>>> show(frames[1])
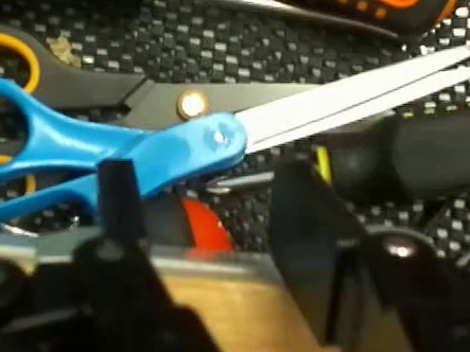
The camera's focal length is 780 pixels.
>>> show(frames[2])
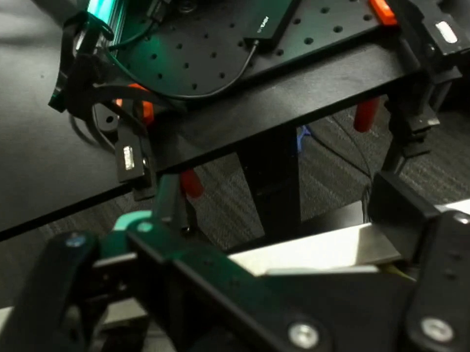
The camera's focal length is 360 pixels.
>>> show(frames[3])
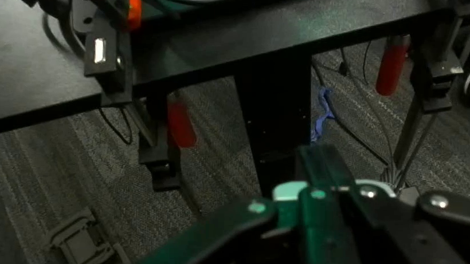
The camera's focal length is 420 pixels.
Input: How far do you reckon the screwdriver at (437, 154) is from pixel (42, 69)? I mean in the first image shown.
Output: 13.1 cm.
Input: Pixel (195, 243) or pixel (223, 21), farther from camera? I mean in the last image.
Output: Pixel (223, 21).
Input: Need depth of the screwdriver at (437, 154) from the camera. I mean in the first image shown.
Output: 25.4 cm.
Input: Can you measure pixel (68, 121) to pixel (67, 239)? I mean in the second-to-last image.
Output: 31.4 cm.
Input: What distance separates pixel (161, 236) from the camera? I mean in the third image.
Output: 129.3 cm.
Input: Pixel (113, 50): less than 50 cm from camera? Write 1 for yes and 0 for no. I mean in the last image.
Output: 1
